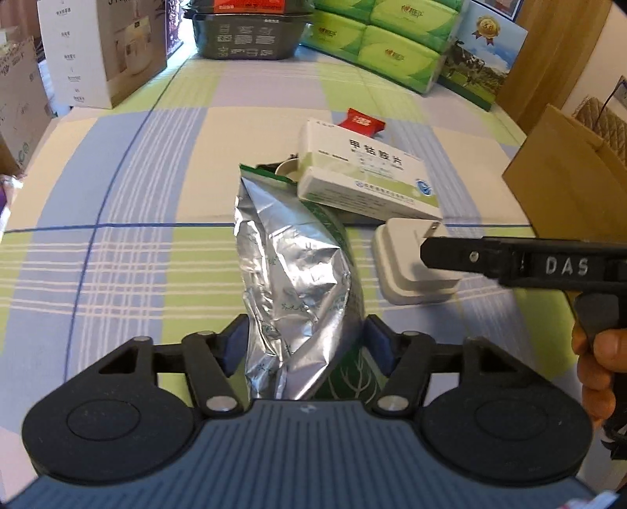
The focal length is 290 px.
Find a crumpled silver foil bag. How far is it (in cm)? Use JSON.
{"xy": [290, 266], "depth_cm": 14.2}
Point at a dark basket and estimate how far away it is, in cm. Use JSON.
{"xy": [250, 35], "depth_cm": 34.3}
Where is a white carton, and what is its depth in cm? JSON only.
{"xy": [105, 51], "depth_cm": 21.1}
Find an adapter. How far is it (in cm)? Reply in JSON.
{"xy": [396, 255], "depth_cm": 18.9}
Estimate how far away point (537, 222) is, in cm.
27.0
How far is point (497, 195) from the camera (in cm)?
29.7
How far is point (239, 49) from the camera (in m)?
0.362
